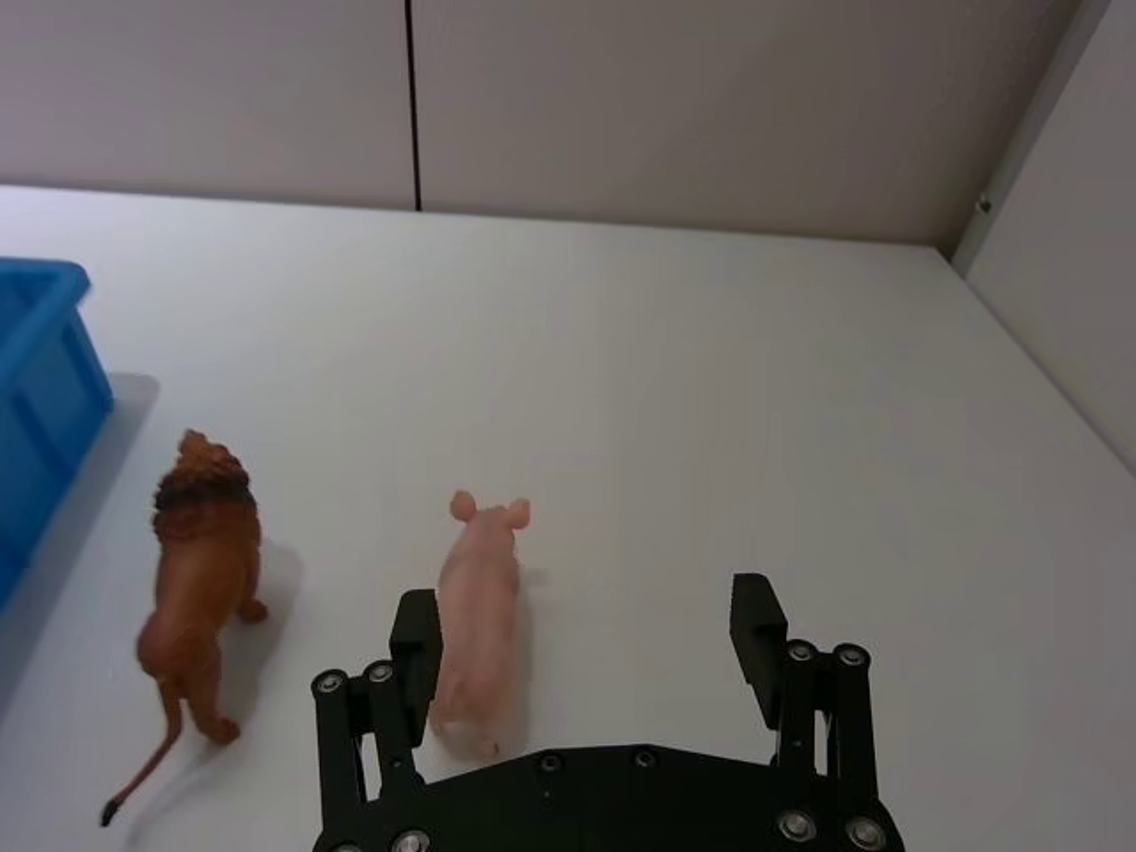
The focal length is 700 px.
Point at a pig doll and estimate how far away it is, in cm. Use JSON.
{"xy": [471, 714], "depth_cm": 23.7}
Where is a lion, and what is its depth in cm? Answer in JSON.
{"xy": [206, 524], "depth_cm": 23.6}
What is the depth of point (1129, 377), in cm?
39.8
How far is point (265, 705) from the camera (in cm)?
24.9
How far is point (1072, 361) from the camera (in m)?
0.437
